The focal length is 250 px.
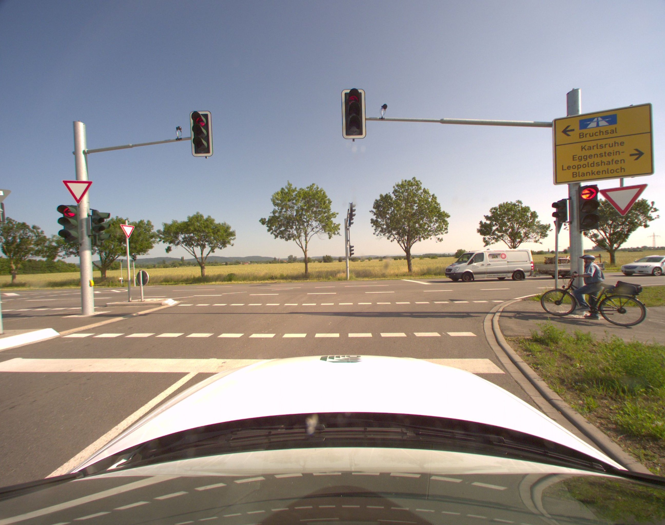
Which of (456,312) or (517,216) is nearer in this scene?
(456,312)

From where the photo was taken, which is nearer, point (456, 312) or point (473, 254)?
point (456, 312)

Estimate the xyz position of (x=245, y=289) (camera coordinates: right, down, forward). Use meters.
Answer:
(-6.09, 1.87, 16.60)

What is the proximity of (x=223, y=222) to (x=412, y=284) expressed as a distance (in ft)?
97.8

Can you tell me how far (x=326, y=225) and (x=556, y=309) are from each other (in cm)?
3088

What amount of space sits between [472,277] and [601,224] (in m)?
30.1

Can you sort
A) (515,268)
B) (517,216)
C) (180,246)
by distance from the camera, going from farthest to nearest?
(180,246)
(517,216)
(515,268)

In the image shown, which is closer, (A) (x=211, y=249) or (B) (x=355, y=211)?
(B) (x=355, y=211)

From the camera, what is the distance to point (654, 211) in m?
32.4

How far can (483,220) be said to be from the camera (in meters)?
34.6

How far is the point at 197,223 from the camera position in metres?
34.6

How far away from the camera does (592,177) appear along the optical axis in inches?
256

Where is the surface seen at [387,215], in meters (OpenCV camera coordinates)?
(6.73, -6.09, 33.42)

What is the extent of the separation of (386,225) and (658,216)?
34900 millimetres

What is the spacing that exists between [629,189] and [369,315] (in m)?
7.32

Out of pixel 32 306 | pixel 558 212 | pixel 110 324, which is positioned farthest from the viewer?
pixel 32 306

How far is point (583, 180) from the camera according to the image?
6.56 m

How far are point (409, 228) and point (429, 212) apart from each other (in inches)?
124

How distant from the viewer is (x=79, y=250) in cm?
3496

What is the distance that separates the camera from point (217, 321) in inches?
268

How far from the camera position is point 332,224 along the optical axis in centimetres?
3611

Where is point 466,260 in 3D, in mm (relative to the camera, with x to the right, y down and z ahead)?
(9357, -26, 18037)

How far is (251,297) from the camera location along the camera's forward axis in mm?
11796
